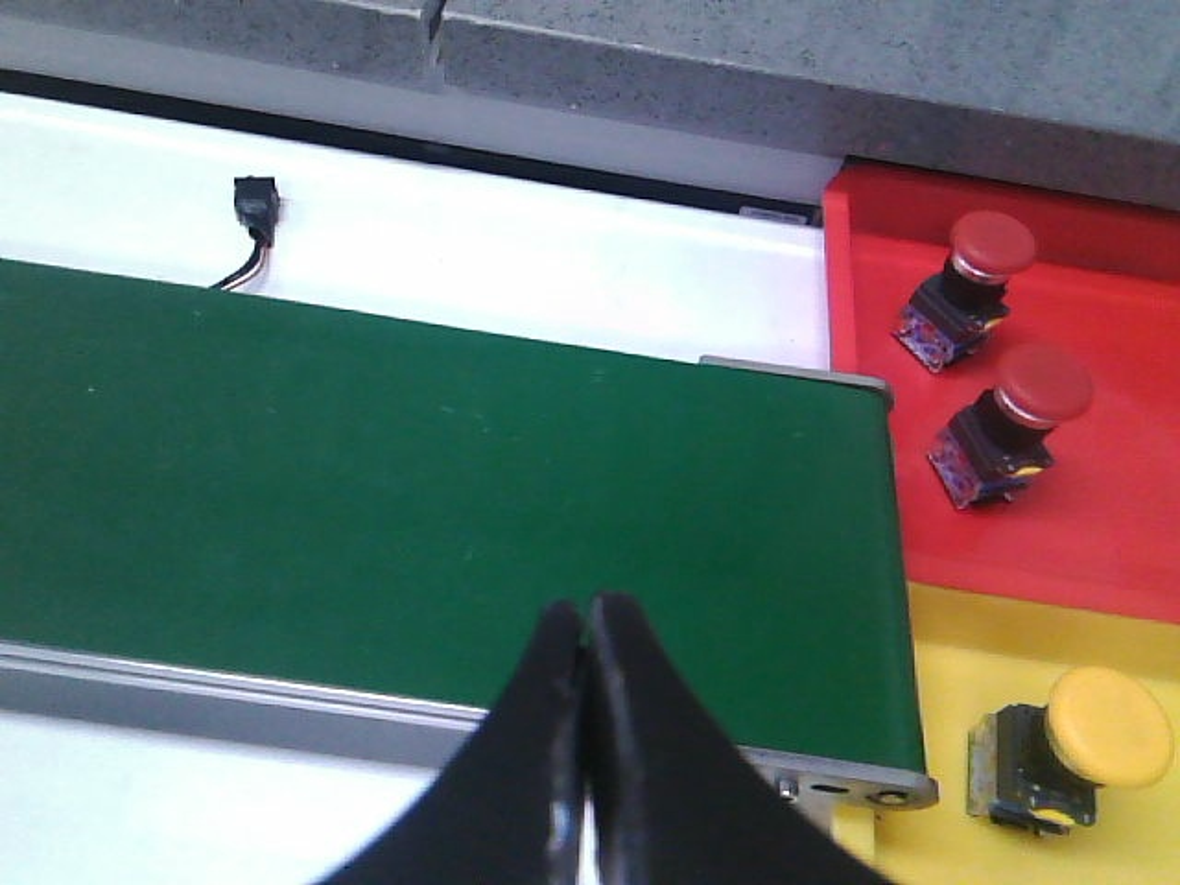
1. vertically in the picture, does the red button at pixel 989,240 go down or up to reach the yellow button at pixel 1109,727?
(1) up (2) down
(2) down
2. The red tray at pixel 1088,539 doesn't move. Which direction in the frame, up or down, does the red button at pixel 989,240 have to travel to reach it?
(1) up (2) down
(2) down
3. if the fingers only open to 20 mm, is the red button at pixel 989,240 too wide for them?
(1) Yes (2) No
(1) Yes
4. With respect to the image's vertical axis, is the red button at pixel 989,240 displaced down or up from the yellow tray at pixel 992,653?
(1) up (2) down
(1) up
